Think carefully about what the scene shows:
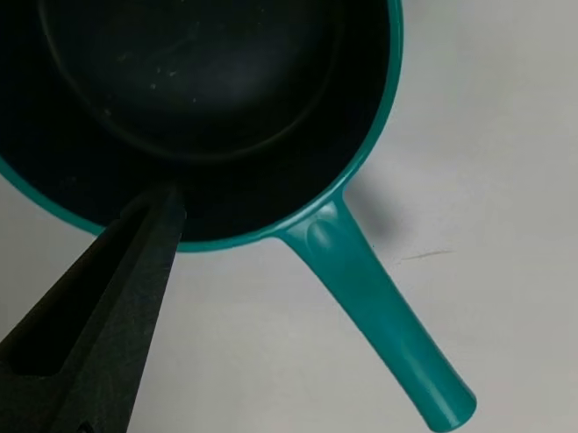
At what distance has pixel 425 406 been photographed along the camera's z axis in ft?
0.568

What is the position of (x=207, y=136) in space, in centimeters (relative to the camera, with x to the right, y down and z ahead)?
(-2.9, -2.9, 21.5)

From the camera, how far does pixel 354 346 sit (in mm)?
262

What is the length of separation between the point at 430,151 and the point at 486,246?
2.13 inches

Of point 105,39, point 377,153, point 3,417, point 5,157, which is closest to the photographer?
point 3,417

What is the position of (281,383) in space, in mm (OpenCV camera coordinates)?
(-3, 79, 268)

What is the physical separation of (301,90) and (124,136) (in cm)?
6.6

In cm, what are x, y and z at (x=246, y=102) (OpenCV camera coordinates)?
(-1.5, -4.1, 21.1)

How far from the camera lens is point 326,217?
165mm

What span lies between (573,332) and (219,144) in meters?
0.195

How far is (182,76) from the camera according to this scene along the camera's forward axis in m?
0.207

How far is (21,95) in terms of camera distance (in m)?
0.176

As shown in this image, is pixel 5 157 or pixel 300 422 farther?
pixel 300 422

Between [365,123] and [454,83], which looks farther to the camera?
[454,83]

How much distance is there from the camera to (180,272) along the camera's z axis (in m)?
0.241

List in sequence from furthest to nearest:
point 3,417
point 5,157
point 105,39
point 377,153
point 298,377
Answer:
point 298,377
point 377,153
point 105,39
point 5,157
point 3,417

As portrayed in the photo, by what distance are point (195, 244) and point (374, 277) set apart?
53mm

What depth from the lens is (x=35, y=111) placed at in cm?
18.0

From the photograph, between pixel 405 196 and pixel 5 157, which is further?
pixel 405 196

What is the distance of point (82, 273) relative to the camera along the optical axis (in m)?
0.094

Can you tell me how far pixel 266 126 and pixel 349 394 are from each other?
0.459 feet

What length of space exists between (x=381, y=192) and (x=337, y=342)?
0.075 meters

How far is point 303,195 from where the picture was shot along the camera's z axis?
0.167 meters
